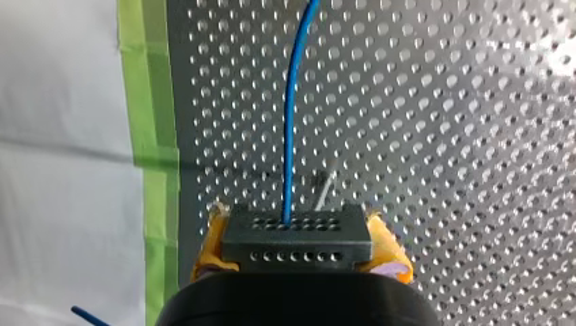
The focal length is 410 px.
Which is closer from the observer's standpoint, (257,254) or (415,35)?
(257,254)

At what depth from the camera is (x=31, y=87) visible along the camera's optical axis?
0.432m

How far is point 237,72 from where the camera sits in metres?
0.378

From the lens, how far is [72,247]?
1.629 ft

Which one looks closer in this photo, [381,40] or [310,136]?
[381,40]

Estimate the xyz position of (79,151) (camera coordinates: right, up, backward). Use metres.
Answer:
(-0.227, 0.025, -0.444)

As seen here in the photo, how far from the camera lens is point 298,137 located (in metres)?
0.383

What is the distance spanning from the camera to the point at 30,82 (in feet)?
1.409

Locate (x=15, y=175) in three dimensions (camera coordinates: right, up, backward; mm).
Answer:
(-320, -2, -479)

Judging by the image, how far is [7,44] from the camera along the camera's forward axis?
0.421 metres

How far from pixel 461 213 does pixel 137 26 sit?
13.63 inches

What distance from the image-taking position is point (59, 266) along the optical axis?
515 millimetres

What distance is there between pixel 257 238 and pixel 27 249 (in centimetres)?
52.8

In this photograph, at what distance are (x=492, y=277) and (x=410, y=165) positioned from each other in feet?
0.445

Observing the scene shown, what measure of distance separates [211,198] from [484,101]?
271mm

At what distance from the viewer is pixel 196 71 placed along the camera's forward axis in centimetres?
38.5

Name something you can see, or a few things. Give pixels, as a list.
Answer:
- blue cable (288, 122)

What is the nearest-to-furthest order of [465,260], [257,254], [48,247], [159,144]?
[257,254] → [465,260] → [159,144] → [48,247]
